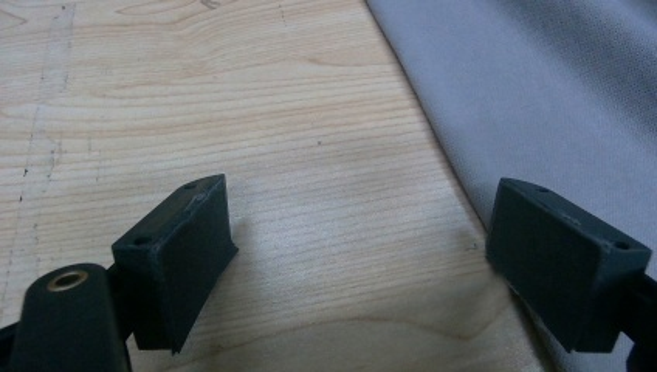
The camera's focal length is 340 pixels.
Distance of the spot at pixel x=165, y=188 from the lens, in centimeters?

11.1 cm

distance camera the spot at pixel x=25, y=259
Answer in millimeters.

100 mm

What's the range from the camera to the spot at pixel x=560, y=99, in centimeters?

12.7 cm

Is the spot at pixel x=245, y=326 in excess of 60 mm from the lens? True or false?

True

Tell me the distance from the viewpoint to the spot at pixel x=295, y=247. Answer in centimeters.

10.2 cm

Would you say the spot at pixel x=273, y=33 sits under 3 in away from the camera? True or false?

False

